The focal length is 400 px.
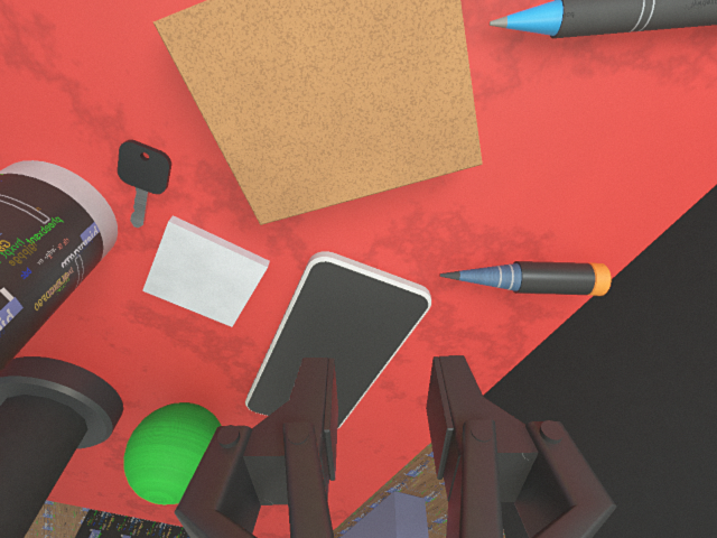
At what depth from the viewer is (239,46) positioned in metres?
0.143

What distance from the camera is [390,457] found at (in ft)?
1.165

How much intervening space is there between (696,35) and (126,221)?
0.269 m

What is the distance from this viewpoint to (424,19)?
137mm

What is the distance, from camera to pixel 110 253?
22.6 centimetres

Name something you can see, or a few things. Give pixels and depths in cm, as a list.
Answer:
- key (142, 174): 19.3 cm
- box (328, 94): 15.2 cm
- marker (541, 277): 21.1 cm
- phone (341, 327): 24.7 cm
- tile (204, 272): 22.6 cm
- ball (168, 451): 26.1 cm

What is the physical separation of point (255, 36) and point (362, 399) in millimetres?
246

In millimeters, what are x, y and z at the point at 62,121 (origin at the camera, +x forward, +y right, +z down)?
(182, -134, -67)

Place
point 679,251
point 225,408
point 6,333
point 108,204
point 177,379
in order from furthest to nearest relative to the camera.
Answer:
point 679,251 > point 225,408 > point 177,379 > point 108,204 > point 6,333

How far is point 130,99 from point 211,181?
0.153 feet

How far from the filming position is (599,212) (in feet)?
0.671

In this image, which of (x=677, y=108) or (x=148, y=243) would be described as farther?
(x=148, y=243)

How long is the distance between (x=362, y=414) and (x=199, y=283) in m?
0.165

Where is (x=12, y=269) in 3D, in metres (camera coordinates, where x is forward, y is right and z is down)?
(0.153, -0.132, 0.000)

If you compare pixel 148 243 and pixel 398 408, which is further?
pixel 398 408

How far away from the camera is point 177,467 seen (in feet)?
0.853

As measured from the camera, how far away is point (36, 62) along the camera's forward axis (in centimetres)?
16.7

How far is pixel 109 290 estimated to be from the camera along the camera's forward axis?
243 mm
